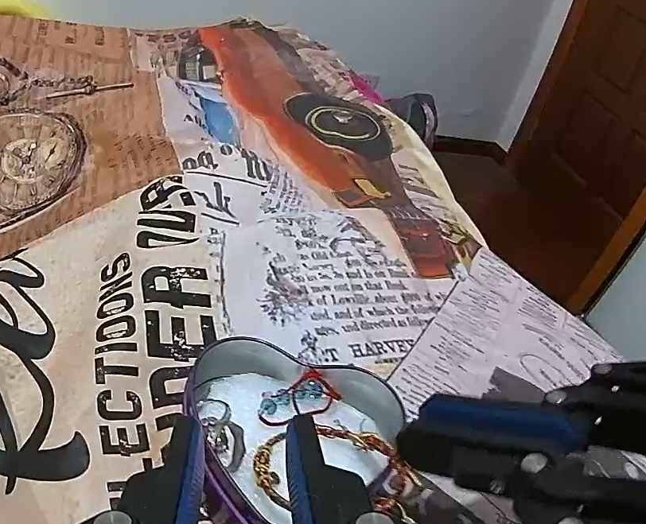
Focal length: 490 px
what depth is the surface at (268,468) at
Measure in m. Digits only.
0.183
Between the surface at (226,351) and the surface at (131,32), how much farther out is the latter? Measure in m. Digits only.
0.475
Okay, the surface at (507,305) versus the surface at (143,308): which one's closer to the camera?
surface at (143,308)
